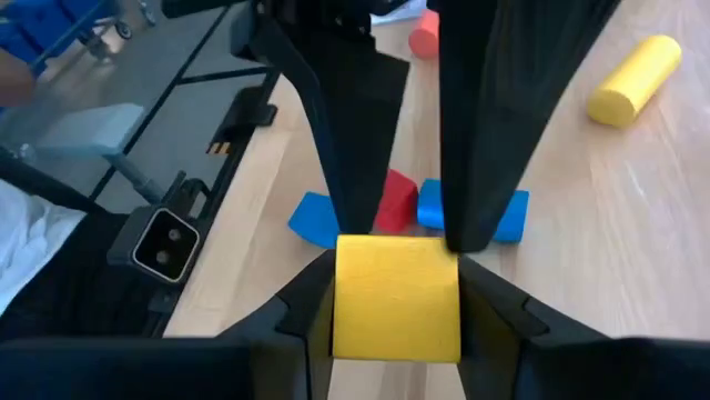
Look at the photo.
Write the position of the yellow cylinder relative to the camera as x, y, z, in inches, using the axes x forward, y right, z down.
[8.7, 6.5, -2.6]
